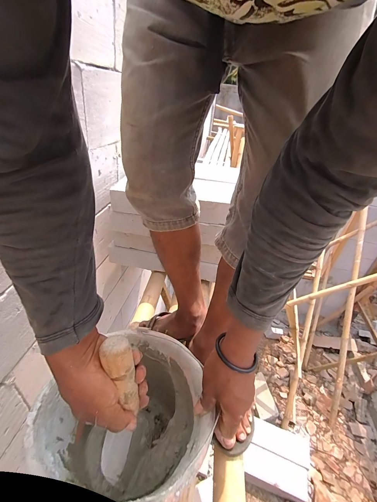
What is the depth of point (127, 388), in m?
0.27
